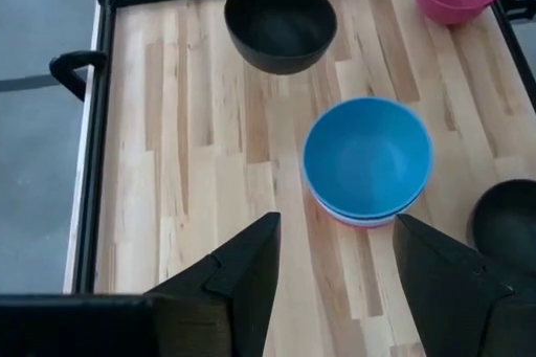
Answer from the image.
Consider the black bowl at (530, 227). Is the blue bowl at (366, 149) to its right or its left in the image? Left
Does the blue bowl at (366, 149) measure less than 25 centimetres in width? Yes
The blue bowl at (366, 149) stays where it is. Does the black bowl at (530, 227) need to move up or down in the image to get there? Up
